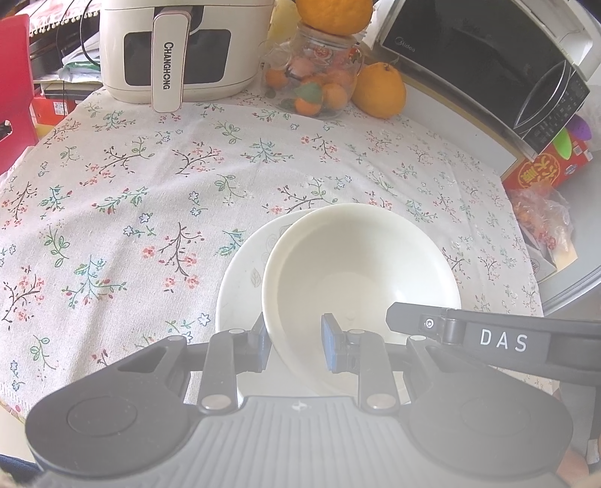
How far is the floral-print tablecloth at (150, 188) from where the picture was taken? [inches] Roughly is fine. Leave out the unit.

9

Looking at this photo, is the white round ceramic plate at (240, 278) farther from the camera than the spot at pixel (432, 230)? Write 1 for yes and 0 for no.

0

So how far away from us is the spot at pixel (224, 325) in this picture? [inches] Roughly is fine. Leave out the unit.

6

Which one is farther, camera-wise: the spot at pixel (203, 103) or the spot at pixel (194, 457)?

spot at pixel (203, 103)

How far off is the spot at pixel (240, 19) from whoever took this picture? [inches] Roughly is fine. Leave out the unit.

9

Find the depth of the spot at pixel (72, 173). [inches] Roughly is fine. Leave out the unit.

8

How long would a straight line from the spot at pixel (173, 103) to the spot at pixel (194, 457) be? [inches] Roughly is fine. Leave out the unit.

12

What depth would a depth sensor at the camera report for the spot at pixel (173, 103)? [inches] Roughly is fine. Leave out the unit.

10

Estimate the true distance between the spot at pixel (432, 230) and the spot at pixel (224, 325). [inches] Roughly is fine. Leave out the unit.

11

